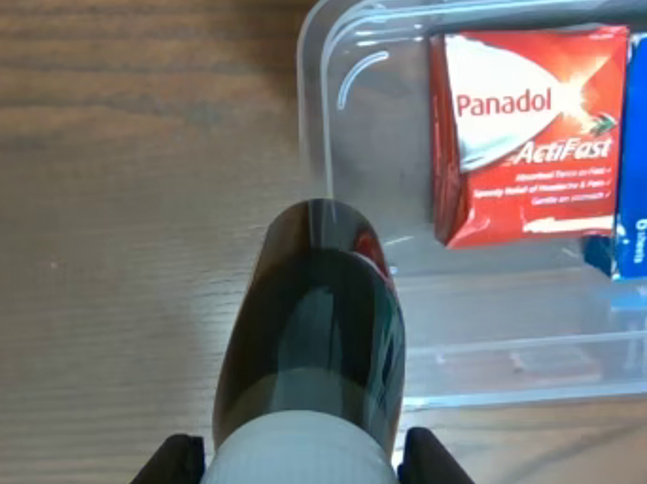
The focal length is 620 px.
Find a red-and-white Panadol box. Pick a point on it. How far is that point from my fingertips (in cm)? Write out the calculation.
Where the fingertips would meet: pixel (276, 463), depth ≈ 9.5 cm
Red-and-white Panadol box: pixel (528, 84), depth ≈ 23.2 cm
Ahead = object depth − fingertip depth = 23.2 − 9.5 = 13.7 cm
Right of the fingertips ≈ 9.4 cm
Down from the fingertips ≈ -9.5 cm
Total distance = √(ahead² + right² + down²) = √(13.7² + 9.4² + (-9.5)²) = 19.1 cm
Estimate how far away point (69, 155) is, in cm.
27.9
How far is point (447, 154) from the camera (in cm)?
25.1
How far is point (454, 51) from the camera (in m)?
0.230
